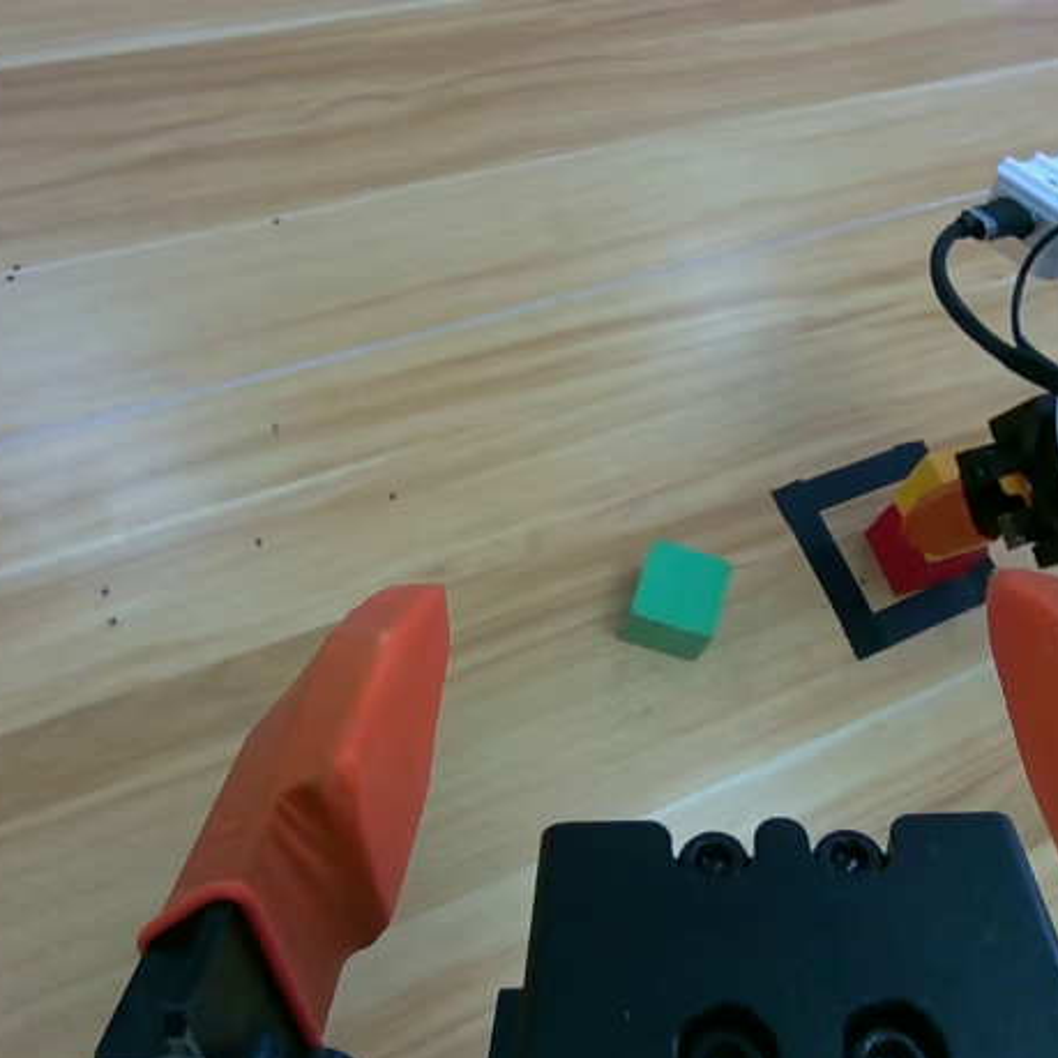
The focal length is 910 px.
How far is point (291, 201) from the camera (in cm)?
51.7
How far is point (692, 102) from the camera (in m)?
0.601
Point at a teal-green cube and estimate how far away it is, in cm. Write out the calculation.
Pixel: (674, 621)
Edge pixels: (663, 650), (696, 552)
Span in the image = sqrt((696 - 663)**2 + (650 - 552)**2) = 103 px
True span ~ 5.0 cm
Depth = focal length * true span / span in the image = 910 * 5.0 / 103 = 44.2 cm
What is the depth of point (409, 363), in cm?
49.1
